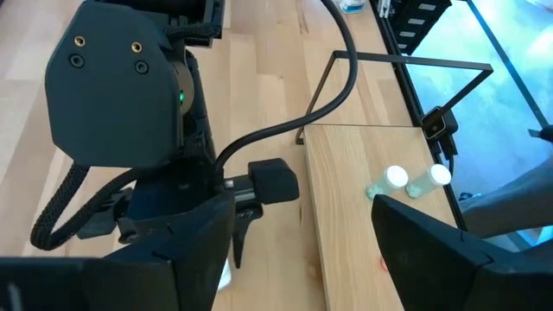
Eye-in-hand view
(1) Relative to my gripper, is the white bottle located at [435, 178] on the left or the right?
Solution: right
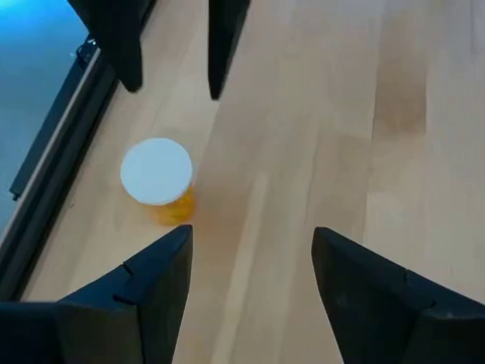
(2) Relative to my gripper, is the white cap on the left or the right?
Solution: left
